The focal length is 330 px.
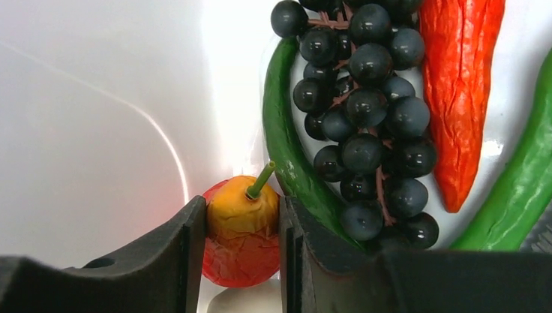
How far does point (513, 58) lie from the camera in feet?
0.49

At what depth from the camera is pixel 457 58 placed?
0.14m

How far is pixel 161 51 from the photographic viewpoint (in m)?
0.17

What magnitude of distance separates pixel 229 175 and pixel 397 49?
119 millimetres

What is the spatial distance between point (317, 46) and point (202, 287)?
0.15 m

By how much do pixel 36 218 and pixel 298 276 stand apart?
9.6 cm

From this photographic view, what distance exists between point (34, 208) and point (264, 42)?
0.475ft

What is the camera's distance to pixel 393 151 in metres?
0.15

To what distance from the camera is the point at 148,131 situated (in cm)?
16.3

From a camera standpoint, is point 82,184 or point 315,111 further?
point 315,111

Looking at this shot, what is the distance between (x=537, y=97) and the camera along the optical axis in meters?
0.14

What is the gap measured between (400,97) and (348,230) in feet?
0.20

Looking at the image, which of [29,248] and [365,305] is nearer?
[365,305]

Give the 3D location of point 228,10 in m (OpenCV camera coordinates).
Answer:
(-0.029, -0.089, 0.200)

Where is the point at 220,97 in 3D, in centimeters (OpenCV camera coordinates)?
(-3.6, -3.7, 20.7)

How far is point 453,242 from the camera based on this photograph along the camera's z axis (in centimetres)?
15.1

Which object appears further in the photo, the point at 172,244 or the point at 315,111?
the point at 315,111

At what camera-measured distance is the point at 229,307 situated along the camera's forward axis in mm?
181

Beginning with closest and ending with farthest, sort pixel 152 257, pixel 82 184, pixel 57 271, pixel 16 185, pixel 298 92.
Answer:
pixel 57 271
pixel 152 257
pixel 16 185
pixel 82 184
pixel 298 92

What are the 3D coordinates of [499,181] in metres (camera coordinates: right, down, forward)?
(0.097, 0.011, 0.145)

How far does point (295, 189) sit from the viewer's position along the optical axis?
168 millimetres

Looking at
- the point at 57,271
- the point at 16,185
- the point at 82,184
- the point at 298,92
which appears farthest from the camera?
the point at 298,92

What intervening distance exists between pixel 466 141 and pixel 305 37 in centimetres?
8.6
